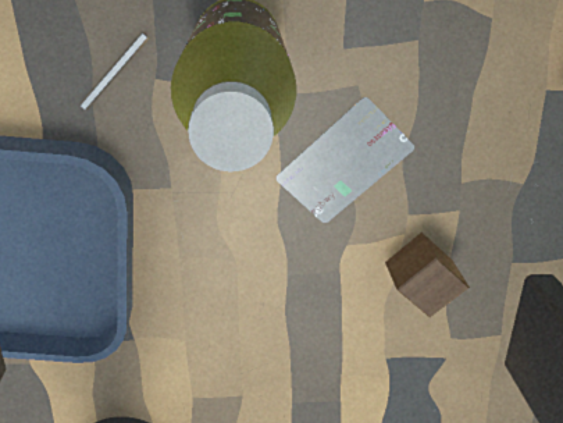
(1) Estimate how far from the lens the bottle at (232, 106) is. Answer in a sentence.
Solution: The depth of the bottle at (232, 106) is 18.3 centimetres.
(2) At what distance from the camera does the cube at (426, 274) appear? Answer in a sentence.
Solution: Along the camera's viewing axis, the cube at (426, 274) is 39.1 centimetres out.
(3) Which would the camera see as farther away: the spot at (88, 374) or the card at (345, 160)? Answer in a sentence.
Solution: Depth comparison of the spot at (88, 374) and the card at (345, 160): the farther is the spot at (88, 374).
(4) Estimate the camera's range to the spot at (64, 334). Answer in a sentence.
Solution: The spot at (64, 334) lies at roughly 44.1 centimetres from the camera.
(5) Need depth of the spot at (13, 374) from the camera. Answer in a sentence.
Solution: In camera coordinates, the spot at (13, 374) has a depth of 46.2 centimetres.
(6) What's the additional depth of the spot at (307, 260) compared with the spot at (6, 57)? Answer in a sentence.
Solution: Compared with the spot at (6, 57), the spot at (307, 260) is farther from the lens by 8.9 centimetres.
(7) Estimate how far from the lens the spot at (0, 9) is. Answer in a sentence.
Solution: Along the camera's viewing axis, the spot at (0, 9) is 32.0 centimetres out.
